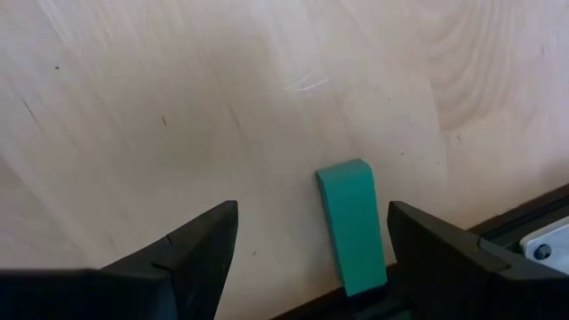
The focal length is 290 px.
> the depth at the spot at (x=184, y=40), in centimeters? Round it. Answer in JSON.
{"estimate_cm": 11}
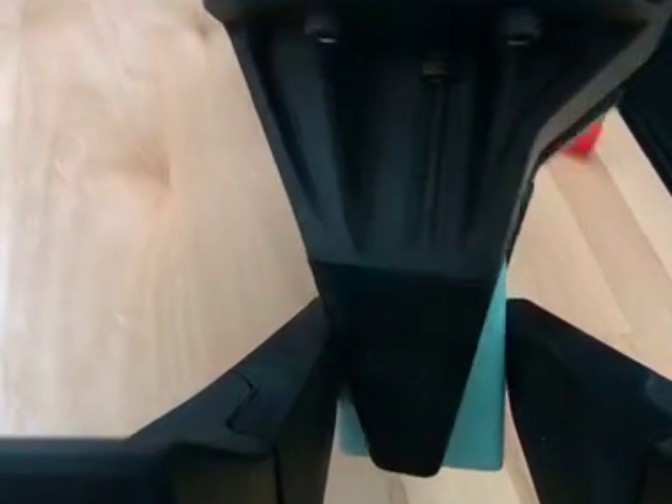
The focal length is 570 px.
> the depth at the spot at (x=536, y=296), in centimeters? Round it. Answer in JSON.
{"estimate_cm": 23}
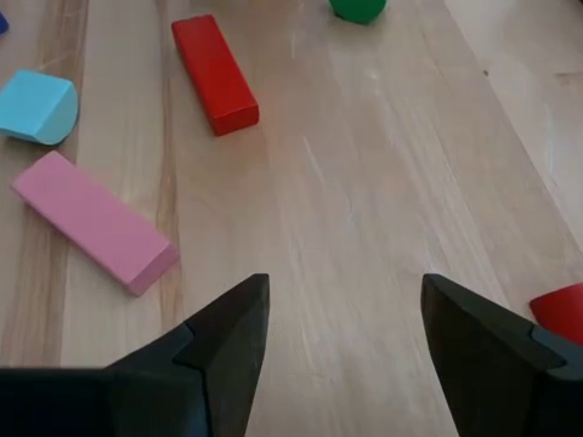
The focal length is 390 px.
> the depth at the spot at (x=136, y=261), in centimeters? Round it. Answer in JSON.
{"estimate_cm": 16}
